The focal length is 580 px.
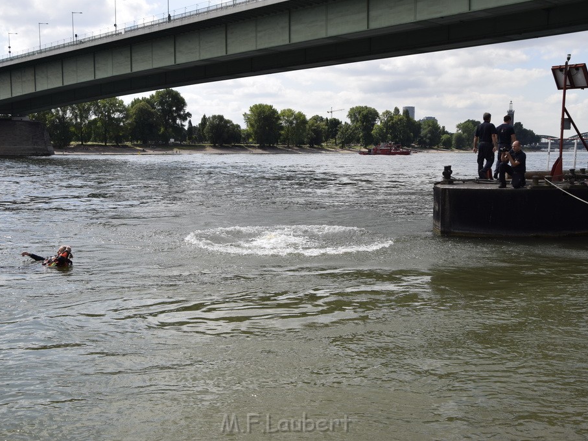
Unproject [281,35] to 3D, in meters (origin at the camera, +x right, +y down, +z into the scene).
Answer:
(-0.90, -12.76, 40.02)

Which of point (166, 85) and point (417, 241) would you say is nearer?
point (417, 241)

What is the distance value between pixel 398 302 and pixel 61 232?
13.2 m

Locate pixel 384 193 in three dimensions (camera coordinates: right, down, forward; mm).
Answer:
(5442, -1625, 35179)

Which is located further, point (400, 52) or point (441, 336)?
point (400, 52)

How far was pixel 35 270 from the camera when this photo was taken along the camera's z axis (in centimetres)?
1360

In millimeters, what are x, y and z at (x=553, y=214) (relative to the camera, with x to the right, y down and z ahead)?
(7873, -186, 17715)

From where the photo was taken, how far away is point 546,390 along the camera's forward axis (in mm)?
6879

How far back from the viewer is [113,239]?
58.5 feet

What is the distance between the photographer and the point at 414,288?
11.7m

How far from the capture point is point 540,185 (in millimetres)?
18007

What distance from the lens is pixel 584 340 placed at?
28.2ft

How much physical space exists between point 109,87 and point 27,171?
16098mm

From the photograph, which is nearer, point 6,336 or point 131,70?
point 6,336

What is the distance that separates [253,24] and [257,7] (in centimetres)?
288

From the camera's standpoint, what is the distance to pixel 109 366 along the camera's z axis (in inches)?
296

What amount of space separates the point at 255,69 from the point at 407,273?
129 feet

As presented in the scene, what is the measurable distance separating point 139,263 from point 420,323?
24.8 ft

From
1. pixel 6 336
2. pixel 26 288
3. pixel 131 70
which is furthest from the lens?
pixel 131 70

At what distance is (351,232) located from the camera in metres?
19.3

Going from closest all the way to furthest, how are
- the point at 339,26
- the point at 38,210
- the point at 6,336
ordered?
the point at 6,336
the point at 38,210
the point at 339,26

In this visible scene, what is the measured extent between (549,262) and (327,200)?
659 inches

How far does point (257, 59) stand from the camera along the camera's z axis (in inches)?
1938
